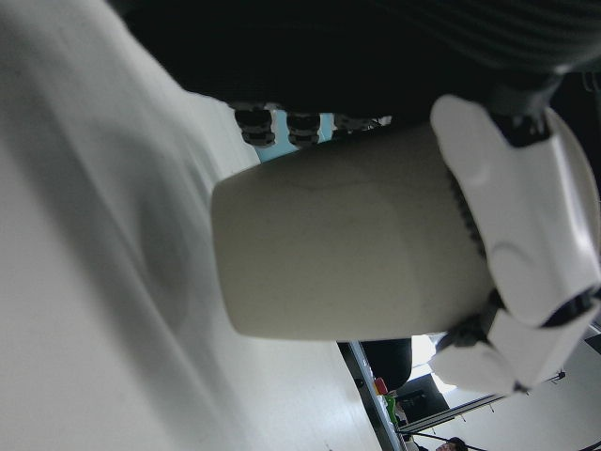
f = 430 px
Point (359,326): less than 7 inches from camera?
yes
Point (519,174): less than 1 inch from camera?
no
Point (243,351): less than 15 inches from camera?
yes
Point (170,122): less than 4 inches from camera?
no
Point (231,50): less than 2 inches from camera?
no
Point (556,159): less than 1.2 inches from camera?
no
